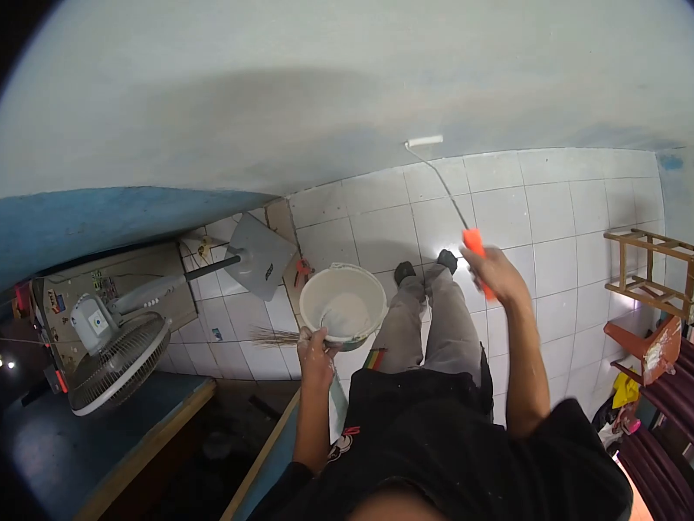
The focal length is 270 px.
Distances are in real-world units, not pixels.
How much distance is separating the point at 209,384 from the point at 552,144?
243.0 centimetres

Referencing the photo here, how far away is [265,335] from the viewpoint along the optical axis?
139.7cm

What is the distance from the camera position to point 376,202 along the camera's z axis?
1.195 m

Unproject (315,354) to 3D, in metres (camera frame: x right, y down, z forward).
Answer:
(-0.059, 0.169, 0.459)

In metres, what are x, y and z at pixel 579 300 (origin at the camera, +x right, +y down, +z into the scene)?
(1.237, 0.206, 1.015)

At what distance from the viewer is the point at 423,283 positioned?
1.183 meters

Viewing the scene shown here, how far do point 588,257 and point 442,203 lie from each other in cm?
86.3

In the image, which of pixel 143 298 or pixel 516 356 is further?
pixel 143 298

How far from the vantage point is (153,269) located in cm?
111.6

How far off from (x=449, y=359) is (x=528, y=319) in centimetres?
22.8

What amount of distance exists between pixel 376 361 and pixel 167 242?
4.202 ft

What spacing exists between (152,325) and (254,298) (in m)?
0.829

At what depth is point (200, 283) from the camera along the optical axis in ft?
4.640

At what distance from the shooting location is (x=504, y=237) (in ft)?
3.539

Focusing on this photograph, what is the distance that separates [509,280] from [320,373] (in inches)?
14.12

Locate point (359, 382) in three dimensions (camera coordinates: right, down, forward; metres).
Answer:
(0.021, 0.242, 0.494)

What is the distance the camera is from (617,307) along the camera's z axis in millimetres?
952

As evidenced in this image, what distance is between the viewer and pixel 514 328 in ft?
1.139

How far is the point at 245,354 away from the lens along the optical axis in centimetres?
143.6
